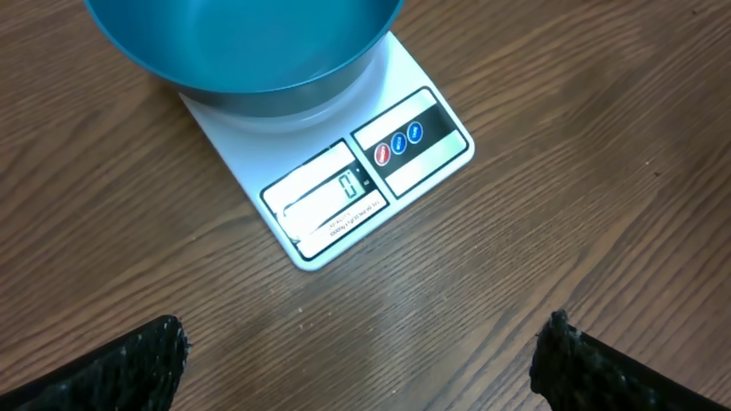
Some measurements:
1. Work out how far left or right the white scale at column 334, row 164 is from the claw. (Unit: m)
Left: 0.022 m
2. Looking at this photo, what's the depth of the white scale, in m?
0.248 m
